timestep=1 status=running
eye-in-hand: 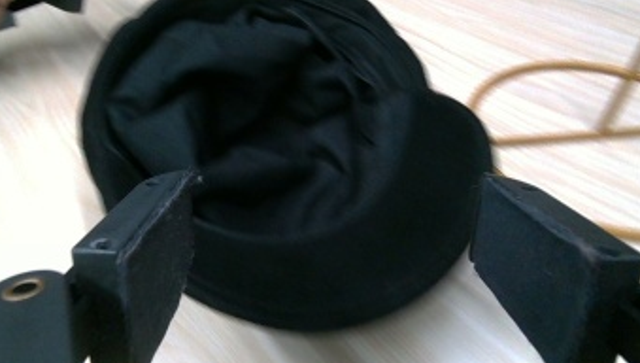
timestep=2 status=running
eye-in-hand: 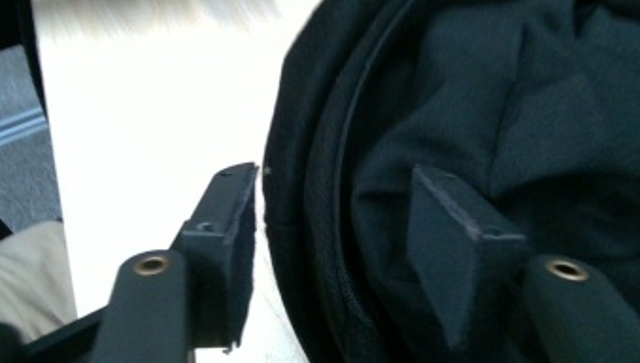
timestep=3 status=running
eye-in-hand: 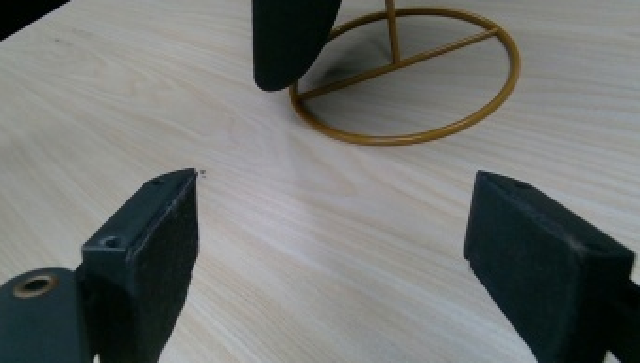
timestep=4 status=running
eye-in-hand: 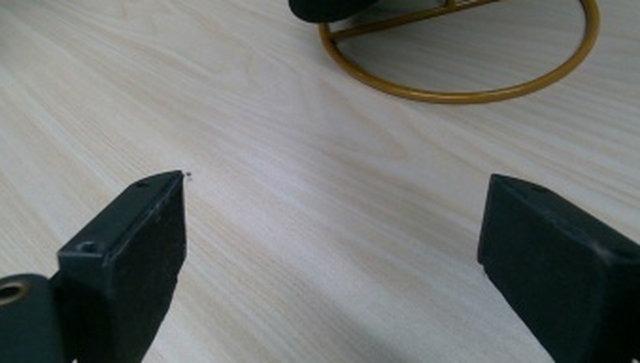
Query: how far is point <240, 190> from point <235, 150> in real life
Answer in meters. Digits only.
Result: 0.026
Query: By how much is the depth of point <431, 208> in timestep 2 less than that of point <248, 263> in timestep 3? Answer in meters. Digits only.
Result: 0.135
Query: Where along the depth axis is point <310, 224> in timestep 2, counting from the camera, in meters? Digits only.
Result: 0.119
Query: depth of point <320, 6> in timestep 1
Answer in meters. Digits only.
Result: 0.279
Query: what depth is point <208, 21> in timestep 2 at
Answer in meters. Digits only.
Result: 0.259
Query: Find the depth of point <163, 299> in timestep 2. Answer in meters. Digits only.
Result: 0.058
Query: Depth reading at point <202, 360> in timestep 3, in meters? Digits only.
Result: 0.189
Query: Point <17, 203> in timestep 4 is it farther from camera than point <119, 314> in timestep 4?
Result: Yep.
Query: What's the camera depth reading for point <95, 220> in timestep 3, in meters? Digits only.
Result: 0.262
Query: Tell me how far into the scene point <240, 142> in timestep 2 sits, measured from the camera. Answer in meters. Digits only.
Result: 0.210
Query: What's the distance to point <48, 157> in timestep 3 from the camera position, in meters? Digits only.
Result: 0.322
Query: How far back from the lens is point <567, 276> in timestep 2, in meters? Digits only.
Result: 0.064
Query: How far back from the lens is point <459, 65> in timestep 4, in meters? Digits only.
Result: 0.227
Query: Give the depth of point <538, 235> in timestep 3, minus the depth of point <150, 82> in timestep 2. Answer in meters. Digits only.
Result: -0.155
